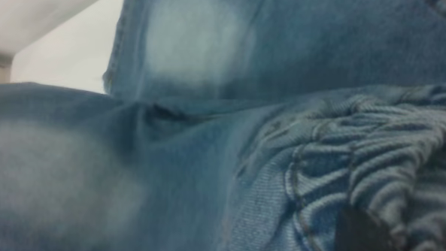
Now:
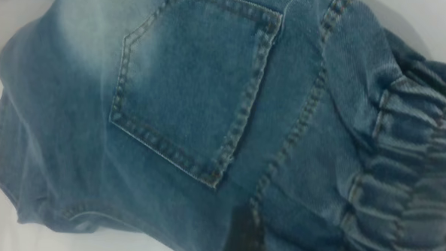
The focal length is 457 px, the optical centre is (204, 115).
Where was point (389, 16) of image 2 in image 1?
out of view
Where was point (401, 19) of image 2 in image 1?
out of view
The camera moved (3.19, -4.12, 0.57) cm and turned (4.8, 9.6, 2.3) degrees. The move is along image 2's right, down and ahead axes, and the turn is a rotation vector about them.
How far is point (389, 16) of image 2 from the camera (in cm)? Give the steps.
In image 1: out of view, so can't triangulate
Depth by eye ≈ 26.7 cm
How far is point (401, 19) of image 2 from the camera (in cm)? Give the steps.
In image 1: out of view, so can't triangulate
Depth by eye ≈ 26.2 cm
